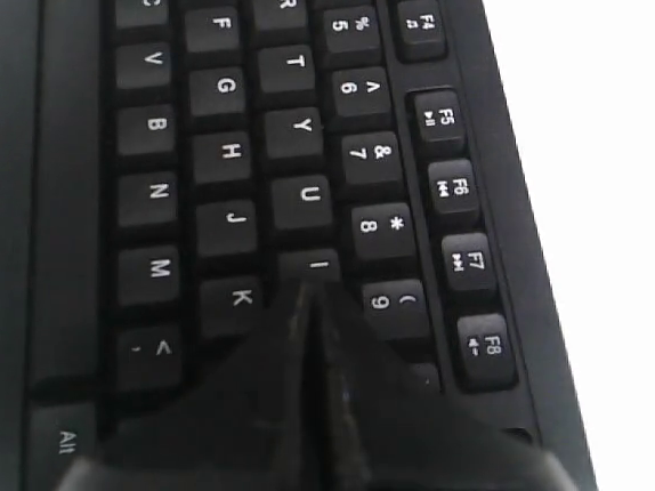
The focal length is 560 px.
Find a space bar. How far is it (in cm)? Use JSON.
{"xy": [63, 322], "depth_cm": 13.1}
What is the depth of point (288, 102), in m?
0.148
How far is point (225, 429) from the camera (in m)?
0.062
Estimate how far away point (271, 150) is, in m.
0.142
